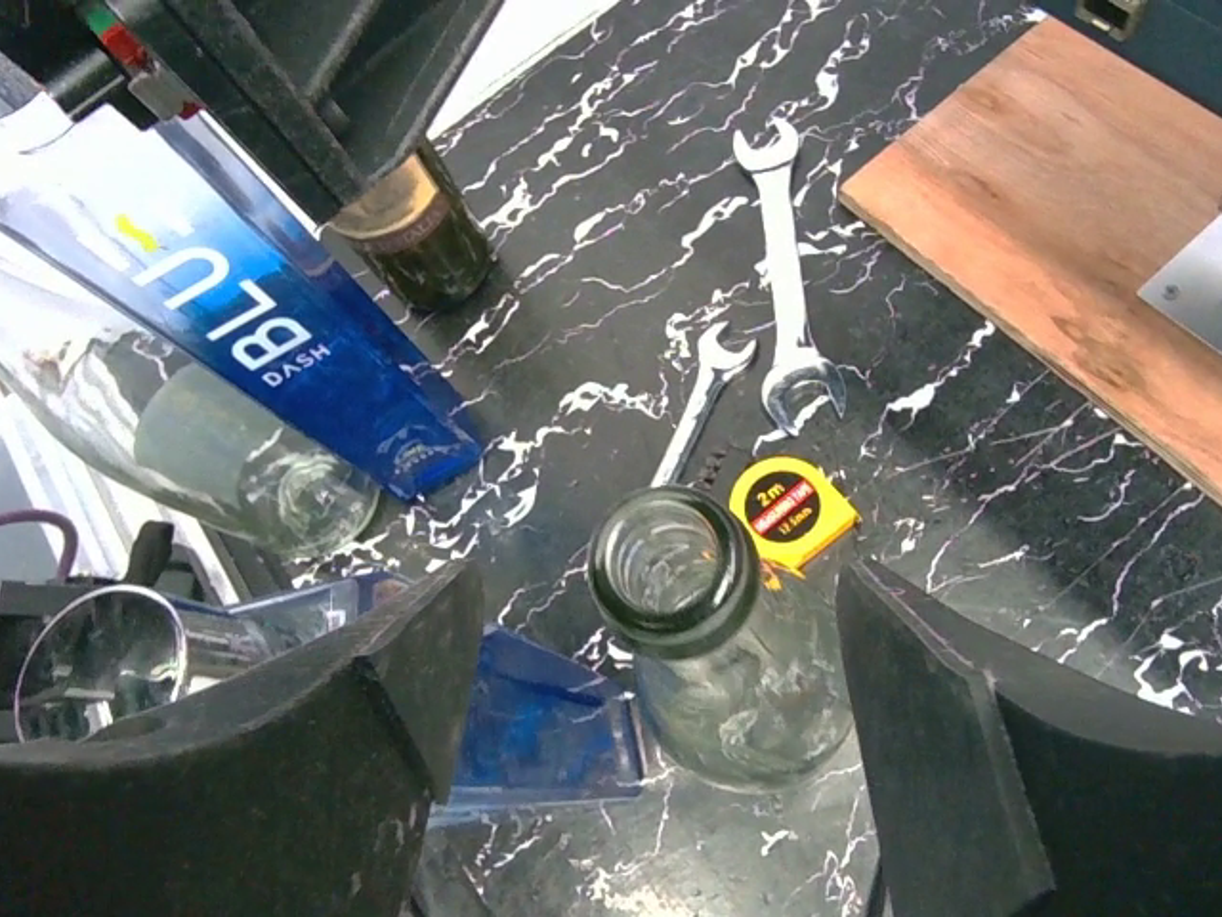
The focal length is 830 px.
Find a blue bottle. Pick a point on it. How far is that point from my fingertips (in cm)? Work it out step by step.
Where the fingertips would meet: at (625, 565), depth ≈ 14.9 cm
Blue bottle: at (136, 205), depth ≈ 26.7 cm
Ahead = object depth - fingertip depth = 26.7 - 14.9 = 11.8 cm
Right of the fingertips ≈ -16.6 cm
Down from the fingertips ≈ -10.3 cm
Straight-line distance = √(ahead² + right² + down²) = √(11.8² + (-16.6)² + (-10.3)²) = 22.8 cm
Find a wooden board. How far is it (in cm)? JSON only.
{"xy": [1047, 186], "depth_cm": 48.5}
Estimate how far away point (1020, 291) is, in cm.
46.6
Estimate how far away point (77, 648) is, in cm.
14.8
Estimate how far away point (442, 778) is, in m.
0.121
